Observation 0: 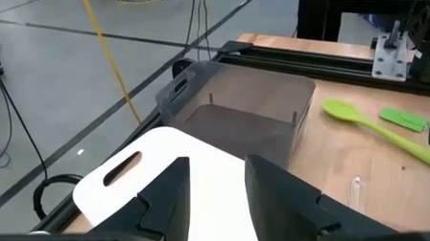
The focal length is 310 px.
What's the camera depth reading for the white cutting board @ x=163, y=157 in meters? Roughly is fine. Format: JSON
{"answer_m": 0.4}
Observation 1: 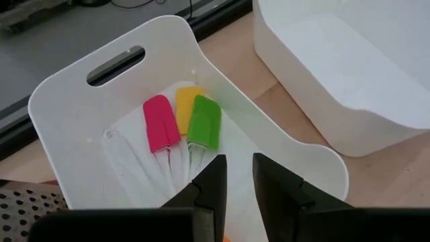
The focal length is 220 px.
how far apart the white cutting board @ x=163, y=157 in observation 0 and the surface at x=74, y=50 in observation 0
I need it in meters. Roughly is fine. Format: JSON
{"answer_m": 2.8}
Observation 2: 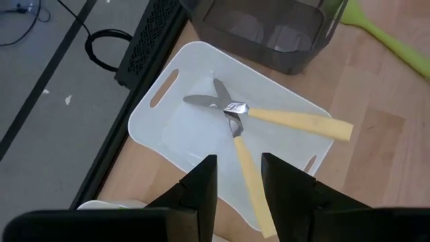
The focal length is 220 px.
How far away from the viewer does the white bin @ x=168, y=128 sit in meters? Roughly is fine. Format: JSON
{"answer_m": 0.3}
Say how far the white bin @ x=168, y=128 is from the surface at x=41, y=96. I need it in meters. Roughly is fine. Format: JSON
{"answer_m": 1.4}
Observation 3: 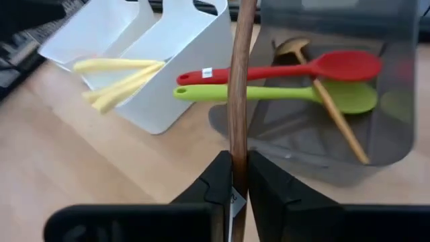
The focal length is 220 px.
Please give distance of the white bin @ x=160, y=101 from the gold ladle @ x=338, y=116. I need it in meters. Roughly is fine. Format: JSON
{"answer_m": 0.2}
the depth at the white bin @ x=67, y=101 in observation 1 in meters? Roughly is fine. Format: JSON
{"answer_m": 0.2}
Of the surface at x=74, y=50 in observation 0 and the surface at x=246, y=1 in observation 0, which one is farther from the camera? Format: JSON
{"answer": "surface at x=246, y=1 in observation 0"}
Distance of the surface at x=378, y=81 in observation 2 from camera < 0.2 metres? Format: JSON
{"answer": false}
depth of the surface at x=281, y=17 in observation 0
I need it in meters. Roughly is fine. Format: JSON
{"answer_m": 3.1}
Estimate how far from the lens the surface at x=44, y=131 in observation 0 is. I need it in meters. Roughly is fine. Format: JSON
{"answer_m": 1.8}
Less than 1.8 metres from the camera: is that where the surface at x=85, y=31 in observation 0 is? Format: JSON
{"answer": false}
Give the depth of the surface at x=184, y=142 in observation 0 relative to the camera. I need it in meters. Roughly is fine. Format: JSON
{"answer_m": 0.4}
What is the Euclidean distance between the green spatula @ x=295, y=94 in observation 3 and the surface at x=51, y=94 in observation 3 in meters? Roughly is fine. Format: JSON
{"answer_m": 0.5}
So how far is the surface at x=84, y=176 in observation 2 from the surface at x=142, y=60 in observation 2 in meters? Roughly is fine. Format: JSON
{"answer_m": 0.9}
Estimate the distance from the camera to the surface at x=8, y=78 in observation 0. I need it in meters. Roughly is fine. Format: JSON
{"answer_m": 2.4}
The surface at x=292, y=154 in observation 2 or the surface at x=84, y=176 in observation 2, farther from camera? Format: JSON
{"answer": "surface at x=84, y=176 in observation 2"}
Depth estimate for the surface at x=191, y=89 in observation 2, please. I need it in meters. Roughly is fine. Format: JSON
{"answer_m": 0.3}
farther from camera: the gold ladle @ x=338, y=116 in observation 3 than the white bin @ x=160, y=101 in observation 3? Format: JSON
{"answer": false}
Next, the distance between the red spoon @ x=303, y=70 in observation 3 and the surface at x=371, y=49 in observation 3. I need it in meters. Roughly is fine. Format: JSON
{"answer_m": 0.1}
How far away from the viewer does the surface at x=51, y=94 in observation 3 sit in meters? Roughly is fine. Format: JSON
{"answer_m": 0.5}
